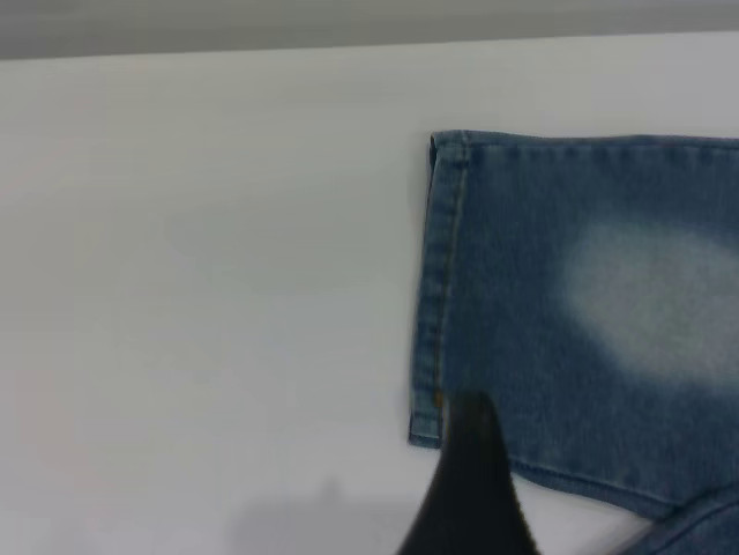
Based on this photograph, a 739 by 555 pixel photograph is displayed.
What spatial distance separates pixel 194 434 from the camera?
37.8cm

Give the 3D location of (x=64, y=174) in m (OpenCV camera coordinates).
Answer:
(-0.189, -0.067, 0.431)

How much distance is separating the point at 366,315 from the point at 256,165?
119 millimetres

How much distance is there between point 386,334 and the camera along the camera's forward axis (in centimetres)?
40.3

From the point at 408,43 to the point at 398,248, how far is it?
0.170m

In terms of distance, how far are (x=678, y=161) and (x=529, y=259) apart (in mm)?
120

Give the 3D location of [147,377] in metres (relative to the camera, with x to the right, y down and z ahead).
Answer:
(-0.125, 0.050, 0.387)

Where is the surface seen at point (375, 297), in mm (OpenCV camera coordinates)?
(-1, 7, 411)

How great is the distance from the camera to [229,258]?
416mm

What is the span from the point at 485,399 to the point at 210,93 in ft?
0.861

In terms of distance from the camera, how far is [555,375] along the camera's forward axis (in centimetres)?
38.7

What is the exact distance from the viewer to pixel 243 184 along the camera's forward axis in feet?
1.426

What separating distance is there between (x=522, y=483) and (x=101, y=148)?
317 millimetres

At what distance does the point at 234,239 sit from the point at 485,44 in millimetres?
220

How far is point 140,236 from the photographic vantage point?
418 millimetres

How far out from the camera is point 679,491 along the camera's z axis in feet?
1.204

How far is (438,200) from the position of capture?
1.398 ft

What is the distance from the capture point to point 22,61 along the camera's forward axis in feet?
1.505
